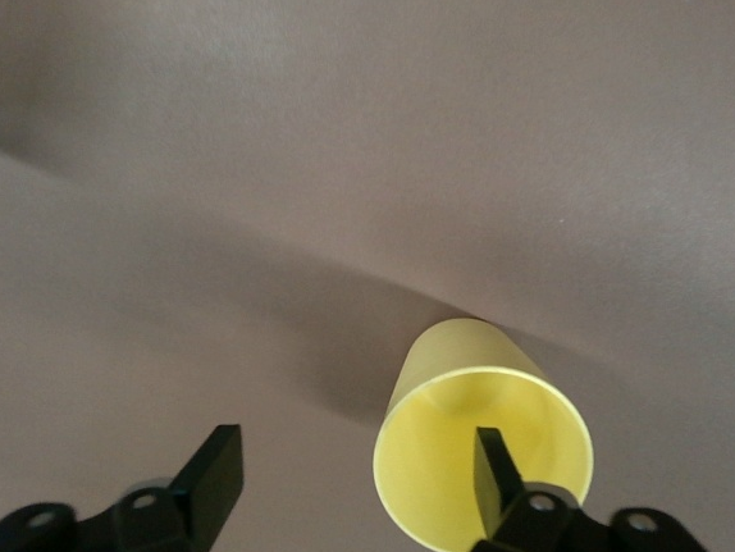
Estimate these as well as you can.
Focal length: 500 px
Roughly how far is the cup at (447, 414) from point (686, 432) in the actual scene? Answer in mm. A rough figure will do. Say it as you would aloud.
One hundred twenty millimetres
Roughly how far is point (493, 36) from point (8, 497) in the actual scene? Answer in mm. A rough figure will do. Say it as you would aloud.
Three hundred fifty-four millimetres
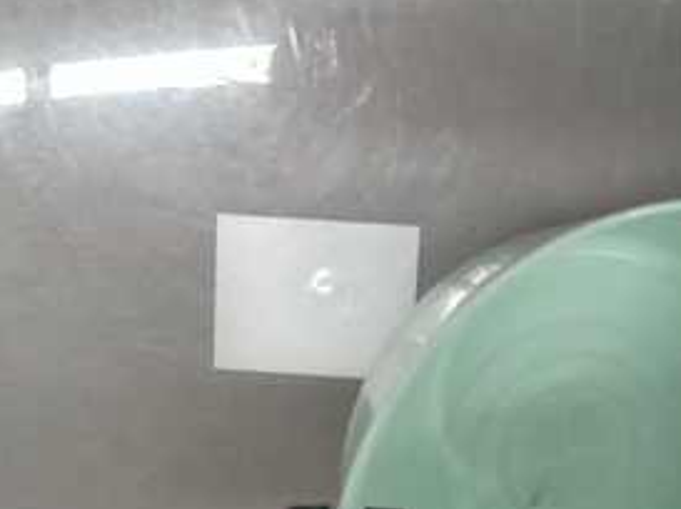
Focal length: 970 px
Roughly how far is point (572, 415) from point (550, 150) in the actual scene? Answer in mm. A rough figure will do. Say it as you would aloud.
Fifty-eight millimetres
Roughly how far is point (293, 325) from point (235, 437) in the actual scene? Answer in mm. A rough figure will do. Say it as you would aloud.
Thirty millimetres
